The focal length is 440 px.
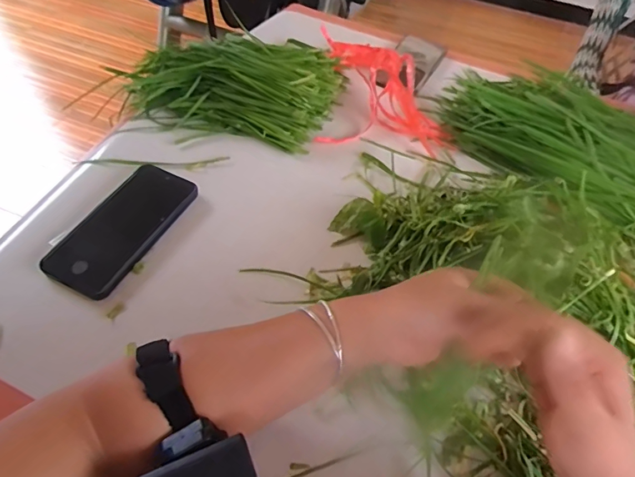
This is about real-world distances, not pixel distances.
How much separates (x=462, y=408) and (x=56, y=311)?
0.37 m

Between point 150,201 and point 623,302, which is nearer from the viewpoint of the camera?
point 623,302

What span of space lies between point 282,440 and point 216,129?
38.6 centimetres

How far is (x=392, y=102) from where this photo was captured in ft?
2.04

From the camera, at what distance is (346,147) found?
57.5cm

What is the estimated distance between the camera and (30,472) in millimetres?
256

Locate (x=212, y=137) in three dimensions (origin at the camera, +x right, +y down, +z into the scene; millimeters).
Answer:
(-135, -129, 561)

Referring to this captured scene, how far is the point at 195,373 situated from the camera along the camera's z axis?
0.962 ft

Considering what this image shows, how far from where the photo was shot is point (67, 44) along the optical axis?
5.579ft

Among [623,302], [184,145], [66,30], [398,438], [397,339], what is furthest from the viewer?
[66,30]

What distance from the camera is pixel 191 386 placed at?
0.951 ft

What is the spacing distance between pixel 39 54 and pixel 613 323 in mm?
1974

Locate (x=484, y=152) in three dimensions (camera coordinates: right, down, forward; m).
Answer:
(0.228, -0.118, 0.598)

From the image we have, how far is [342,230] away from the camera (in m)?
0.49

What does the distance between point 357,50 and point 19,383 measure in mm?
627

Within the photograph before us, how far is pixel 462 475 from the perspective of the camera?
0.34 m

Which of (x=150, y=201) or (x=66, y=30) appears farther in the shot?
(x=66, y=30)

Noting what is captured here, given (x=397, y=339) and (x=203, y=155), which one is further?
(x=203, y=155)

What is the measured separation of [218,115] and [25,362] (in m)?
0.35

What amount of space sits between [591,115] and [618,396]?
0.44 meters

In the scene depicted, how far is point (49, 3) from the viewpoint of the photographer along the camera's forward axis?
183.7cm

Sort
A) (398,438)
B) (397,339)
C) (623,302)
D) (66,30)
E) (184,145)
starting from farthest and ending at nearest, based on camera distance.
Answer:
(66,30)
(184,145)
(623,302)
(398,438)
(397,339)

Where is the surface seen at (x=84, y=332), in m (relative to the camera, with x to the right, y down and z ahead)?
(-0.208, 0.083, 0.390)
